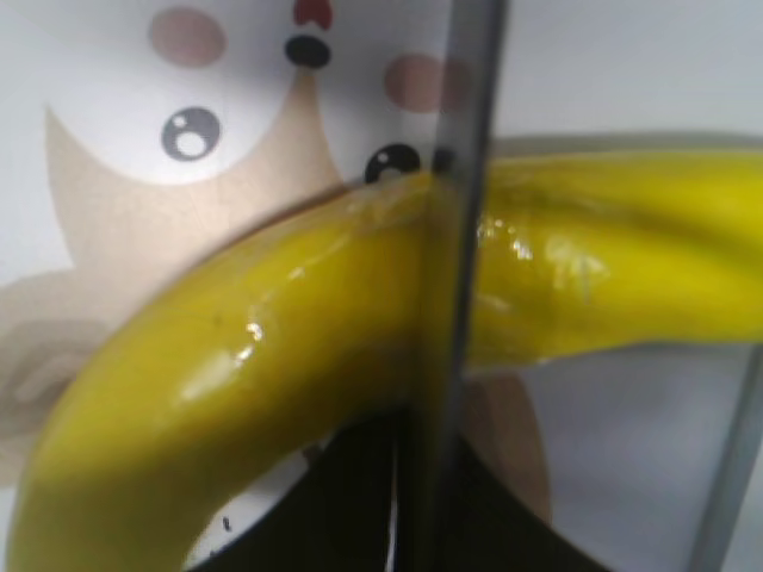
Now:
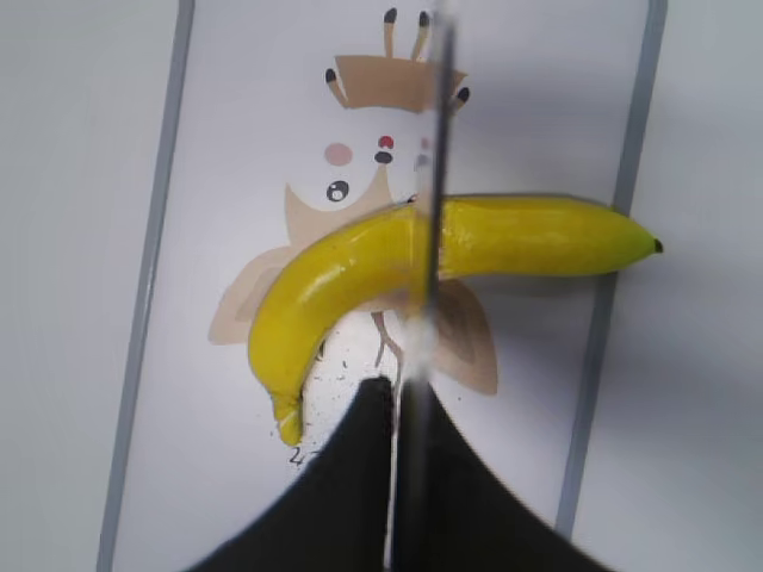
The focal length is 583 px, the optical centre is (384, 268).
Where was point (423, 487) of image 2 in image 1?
on the gripper
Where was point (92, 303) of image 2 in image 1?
out of view
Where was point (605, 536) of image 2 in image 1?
out of view
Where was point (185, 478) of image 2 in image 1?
out of view
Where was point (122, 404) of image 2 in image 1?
out of view
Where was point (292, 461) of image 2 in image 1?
out of view
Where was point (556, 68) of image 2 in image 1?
out of view
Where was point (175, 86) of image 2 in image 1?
out of view
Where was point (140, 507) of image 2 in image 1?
out of view
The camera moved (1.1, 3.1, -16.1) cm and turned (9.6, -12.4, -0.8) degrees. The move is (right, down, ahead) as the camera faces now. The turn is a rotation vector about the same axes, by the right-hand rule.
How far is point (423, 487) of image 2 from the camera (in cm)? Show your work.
Same point in image 1: it moves with the camera, so can't triangulate
Estimated depth ≈ 8.1 cm
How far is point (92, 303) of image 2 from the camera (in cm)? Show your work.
Same point in image 1: out of view, so can't triangulate
Estimated depth ≈ 30.6 cm
